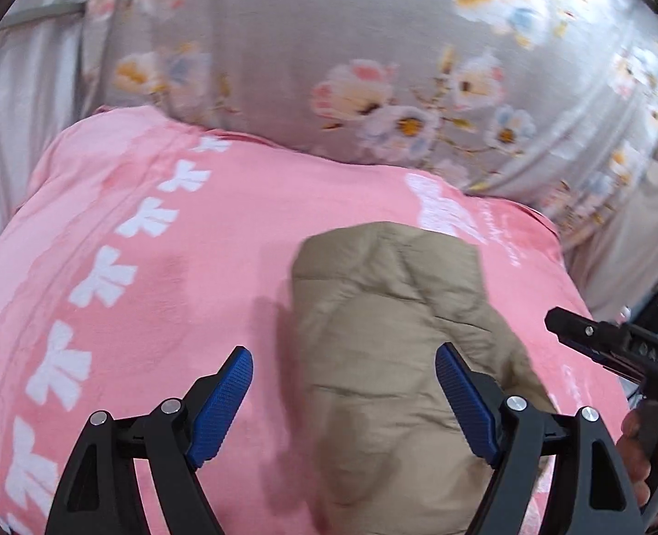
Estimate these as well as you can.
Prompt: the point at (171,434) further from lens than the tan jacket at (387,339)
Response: No.

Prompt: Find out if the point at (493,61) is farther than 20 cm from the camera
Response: Yes.

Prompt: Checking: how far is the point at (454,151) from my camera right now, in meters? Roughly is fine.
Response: About 0.72 m from the camera.

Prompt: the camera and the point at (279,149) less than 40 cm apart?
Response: No.

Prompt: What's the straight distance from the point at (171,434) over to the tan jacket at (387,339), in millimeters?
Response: 179 mm or so.

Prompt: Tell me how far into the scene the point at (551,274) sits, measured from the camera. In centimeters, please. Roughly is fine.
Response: 66 cm or so.

